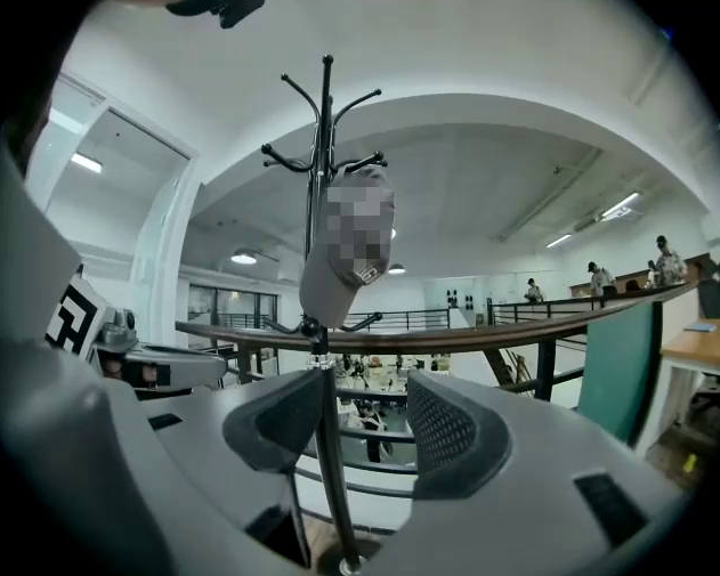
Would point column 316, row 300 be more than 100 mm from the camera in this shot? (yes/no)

yes

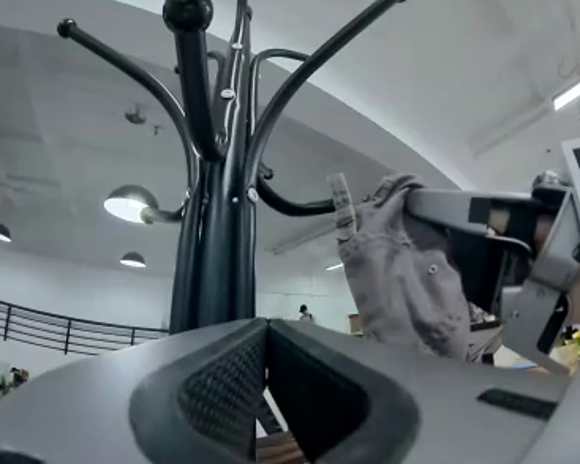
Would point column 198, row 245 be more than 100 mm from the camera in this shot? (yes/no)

yes

